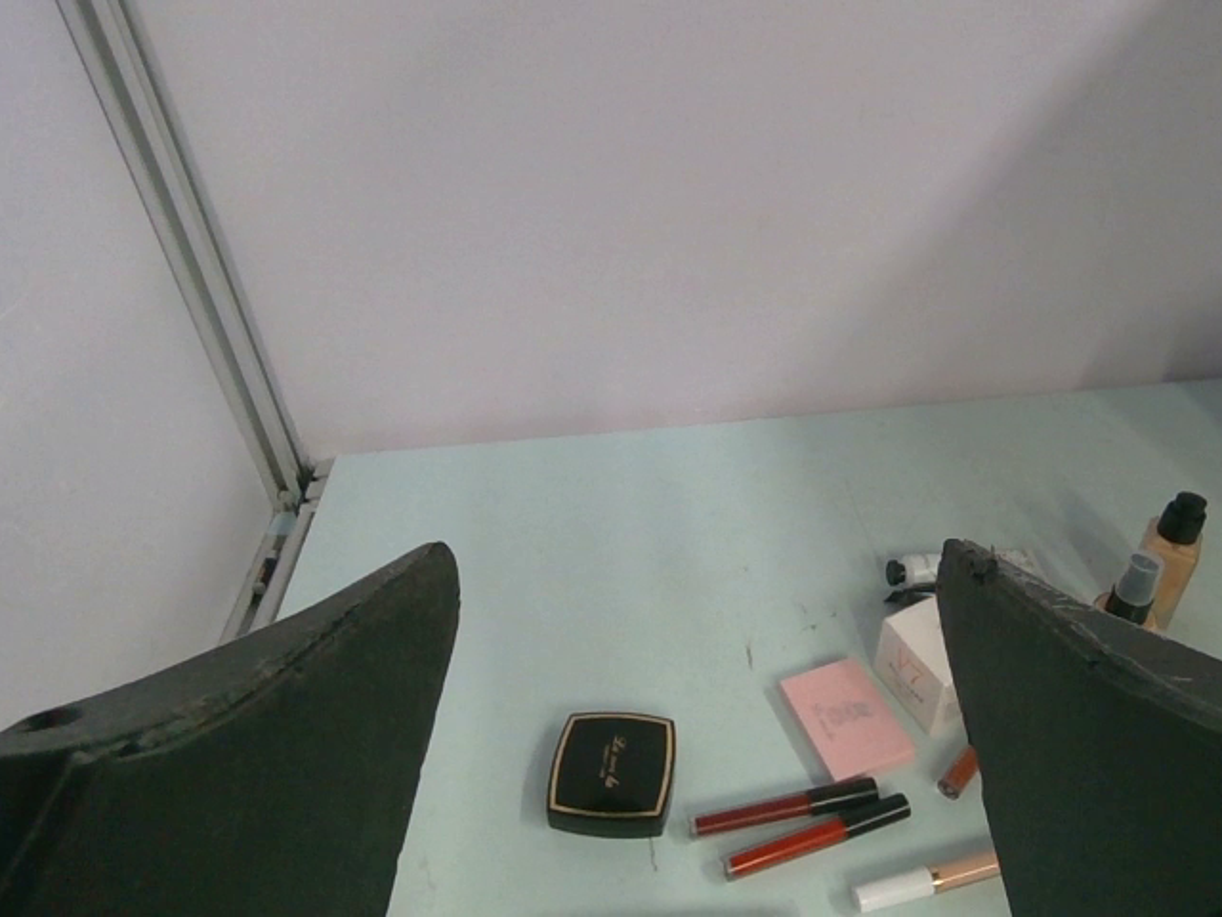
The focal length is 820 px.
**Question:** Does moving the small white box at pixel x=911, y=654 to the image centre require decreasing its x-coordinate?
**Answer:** yes

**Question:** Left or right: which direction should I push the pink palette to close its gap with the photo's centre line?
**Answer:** left

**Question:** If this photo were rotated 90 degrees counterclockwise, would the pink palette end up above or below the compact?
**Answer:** above

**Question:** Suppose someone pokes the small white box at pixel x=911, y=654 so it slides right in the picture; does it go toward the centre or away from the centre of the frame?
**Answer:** away from the centre

